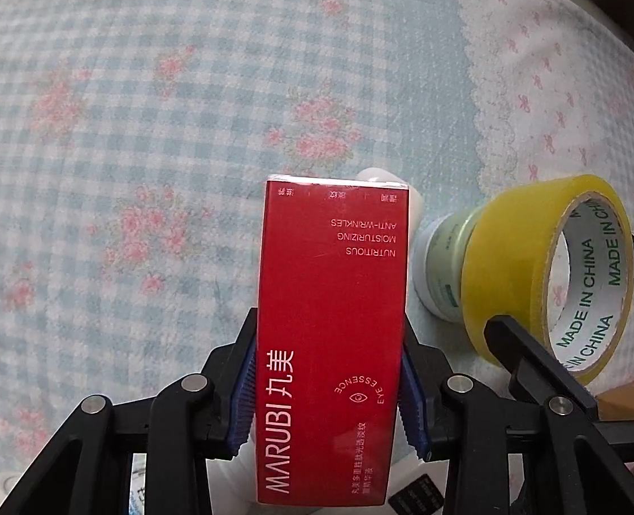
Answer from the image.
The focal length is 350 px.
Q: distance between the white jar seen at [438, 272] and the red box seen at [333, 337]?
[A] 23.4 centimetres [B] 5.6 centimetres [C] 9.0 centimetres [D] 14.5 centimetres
[C]
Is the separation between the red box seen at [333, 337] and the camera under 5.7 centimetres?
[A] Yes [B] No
[B]
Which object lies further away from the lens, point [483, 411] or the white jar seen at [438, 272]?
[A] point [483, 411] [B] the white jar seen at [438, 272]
[B]
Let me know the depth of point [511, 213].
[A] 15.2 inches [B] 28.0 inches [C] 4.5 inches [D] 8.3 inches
[C]
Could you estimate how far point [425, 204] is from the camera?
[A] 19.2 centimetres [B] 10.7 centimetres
[A]
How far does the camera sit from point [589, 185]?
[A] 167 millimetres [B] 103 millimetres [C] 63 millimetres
[B]
